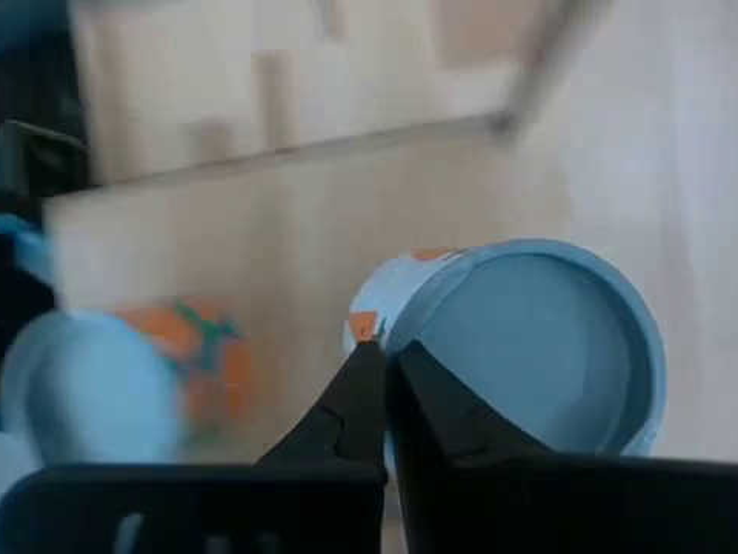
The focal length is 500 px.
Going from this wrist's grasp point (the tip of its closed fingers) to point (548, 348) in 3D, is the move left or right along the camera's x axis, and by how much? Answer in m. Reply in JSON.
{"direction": "right", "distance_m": 0.041}

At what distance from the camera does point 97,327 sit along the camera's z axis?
0.474ft

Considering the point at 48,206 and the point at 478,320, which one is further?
the point at 48,206

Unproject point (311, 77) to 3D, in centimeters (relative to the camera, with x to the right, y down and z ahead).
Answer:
(-2.7, -9.3, 23.2)

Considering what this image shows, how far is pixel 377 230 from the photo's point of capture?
18.6 centimetres

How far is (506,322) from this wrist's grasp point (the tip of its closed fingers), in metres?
0.03

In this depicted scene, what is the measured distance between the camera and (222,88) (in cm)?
23.8

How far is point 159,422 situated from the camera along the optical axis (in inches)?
5.65

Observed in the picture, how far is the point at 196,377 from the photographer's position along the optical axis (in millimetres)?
162

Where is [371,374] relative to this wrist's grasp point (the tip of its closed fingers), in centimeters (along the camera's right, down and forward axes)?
(-0.1, -0.3, -2.4)

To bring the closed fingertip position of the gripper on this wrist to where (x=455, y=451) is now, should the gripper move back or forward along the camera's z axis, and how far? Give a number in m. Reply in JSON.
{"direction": "back", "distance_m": 0.047}

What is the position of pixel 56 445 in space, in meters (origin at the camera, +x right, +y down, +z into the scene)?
(-0.095, 0.051, 0.143)

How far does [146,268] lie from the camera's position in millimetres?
200

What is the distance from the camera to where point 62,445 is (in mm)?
143

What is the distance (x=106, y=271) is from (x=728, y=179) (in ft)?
0.84

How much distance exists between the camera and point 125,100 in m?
0.24

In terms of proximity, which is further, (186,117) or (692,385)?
(186,117)

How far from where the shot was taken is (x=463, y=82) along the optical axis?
22.3 centimetres

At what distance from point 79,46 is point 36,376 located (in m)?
0.19

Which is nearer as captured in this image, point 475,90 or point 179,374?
point 179,374

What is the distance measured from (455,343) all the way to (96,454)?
0.11 m

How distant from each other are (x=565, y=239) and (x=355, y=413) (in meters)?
0.17

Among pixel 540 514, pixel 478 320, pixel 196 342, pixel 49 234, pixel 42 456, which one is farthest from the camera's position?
pixel 49 234

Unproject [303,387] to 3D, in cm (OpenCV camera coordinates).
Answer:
(-2.6, 4.3, 19.2)

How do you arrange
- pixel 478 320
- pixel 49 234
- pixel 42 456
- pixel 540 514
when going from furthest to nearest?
pixel 49 234 → pixel 42 456 → pixel 478 320 → pixel 540 514

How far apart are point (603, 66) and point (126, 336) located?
21.1cm

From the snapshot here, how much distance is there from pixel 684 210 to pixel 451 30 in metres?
0.12
